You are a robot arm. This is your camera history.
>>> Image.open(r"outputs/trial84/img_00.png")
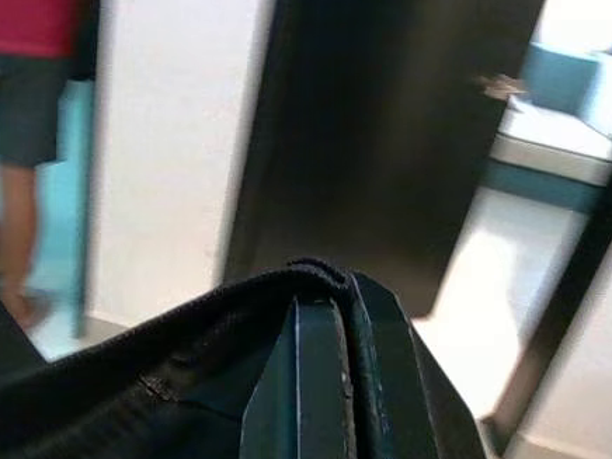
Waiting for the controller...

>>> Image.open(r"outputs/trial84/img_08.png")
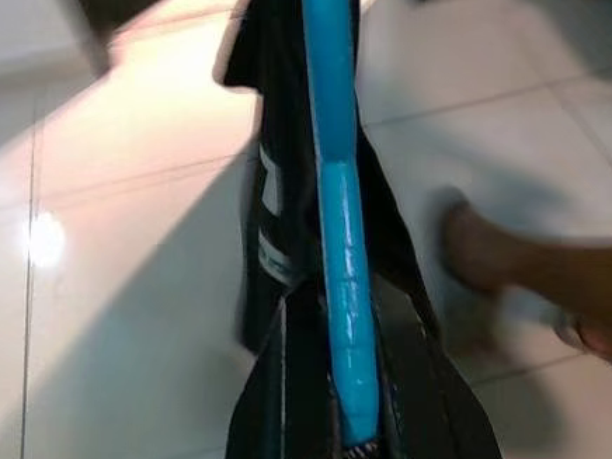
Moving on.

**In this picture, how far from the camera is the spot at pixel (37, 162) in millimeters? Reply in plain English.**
Maybe 1123 millimetres.

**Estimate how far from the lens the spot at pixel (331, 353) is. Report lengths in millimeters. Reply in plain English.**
74 millimetres from the camera.

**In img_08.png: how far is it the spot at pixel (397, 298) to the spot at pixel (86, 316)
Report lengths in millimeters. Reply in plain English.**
roughly 941 millimetres

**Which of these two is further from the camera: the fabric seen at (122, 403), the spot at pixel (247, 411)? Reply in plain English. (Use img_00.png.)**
The fabric seen at (122, 403) is the farther one.

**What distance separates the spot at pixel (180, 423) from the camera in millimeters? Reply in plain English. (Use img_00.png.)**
About 112 millimetres.

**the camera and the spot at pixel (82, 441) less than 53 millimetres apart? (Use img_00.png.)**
Nope.

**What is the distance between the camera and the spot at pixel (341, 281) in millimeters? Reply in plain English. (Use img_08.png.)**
The depth is 76 millimetres.

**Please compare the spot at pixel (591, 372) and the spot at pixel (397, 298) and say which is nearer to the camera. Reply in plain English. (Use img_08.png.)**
The spot at pixel (397, 298) sits closer.

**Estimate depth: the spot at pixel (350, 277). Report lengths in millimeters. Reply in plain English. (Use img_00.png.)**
Around 97 millimetres.

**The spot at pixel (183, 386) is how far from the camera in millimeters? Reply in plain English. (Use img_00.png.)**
The spot at pixel (183, 386) sits about 114 millimetres away.

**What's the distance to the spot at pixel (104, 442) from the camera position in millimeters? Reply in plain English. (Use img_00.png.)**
Close to 121 millimetres.

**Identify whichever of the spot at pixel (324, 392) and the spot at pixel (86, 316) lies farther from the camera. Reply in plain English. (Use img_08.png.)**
Farther: the spot at pixel (86, 316)

